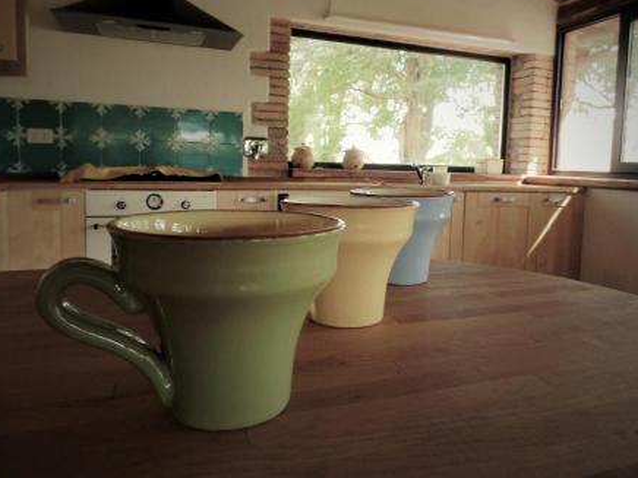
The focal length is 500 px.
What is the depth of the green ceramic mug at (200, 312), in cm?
32.0
